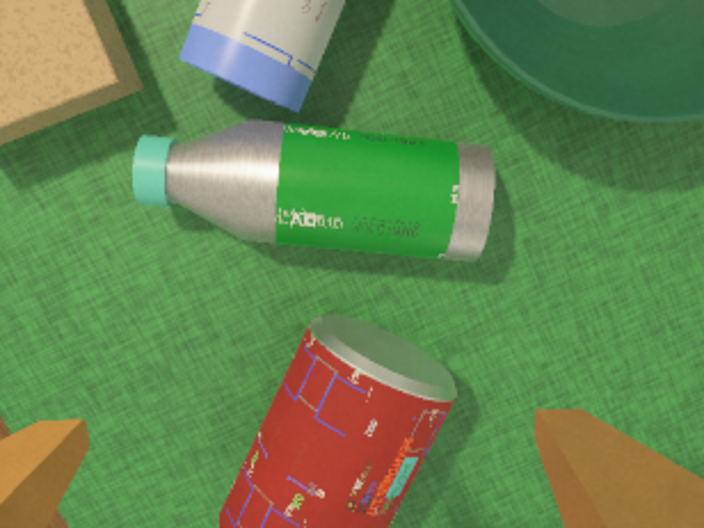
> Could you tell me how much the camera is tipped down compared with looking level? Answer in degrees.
80 deg.
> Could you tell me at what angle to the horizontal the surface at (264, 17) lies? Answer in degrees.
6 deg.
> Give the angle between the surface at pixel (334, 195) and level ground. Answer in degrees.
2 deg.
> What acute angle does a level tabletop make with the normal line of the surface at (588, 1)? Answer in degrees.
90 deg.
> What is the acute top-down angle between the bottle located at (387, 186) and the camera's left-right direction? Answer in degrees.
6 deg.
